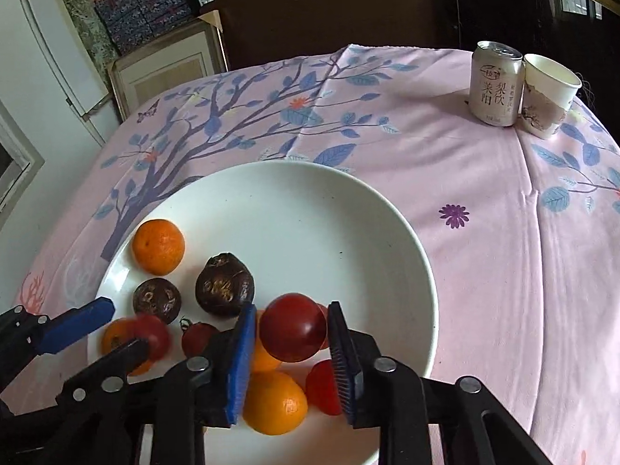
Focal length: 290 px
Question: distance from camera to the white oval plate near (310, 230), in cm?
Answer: The depth is 22 cm.

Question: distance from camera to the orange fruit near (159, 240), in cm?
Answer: The depth is 21 cm.

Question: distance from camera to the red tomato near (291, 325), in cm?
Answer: The depth is 11 cm.

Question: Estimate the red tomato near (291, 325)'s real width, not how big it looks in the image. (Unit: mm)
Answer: About 28 mm, judging by the image.

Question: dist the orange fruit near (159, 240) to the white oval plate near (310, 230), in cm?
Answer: It comes to 12 cm.

